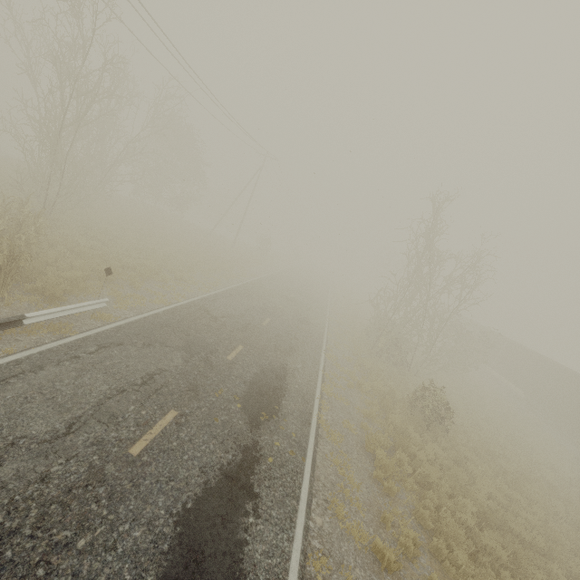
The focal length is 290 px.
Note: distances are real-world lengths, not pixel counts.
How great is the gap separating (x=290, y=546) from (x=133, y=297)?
33.6 ft

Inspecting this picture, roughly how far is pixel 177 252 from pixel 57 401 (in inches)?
659

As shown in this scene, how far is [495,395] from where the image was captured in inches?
1048

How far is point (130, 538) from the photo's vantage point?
4.37 meters

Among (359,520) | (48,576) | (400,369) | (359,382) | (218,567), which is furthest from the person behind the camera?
(400,369)

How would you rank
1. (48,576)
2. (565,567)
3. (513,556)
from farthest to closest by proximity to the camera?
(565,567) > (513,556) > (48,576)

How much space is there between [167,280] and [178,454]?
1090 cm

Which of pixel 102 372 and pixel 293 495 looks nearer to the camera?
pixel 293 495

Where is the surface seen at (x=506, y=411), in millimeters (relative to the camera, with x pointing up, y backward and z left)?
(-9713, -23109, -17224)

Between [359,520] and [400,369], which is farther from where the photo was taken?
[400,369]

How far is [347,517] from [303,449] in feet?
6.02

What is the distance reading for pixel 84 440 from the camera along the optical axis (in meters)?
5.41

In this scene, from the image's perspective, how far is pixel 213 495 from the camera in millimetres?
5617

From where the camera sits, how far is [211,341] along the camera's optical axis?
11.2 m

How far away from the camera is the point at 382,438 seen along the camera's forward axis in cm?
1027

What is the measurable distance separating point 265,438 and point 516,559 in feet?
25.3

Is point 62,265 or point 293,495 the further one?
point 62,265

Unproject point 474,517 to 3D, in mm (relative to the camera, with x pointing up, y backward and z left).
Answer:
(-7021, -8969, -5704)

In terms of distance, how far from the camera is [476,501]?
934 cm

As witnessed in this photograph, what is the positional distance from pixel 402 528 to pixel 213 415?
17.7 ft

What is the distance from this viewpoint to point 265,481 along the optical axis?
6504mm
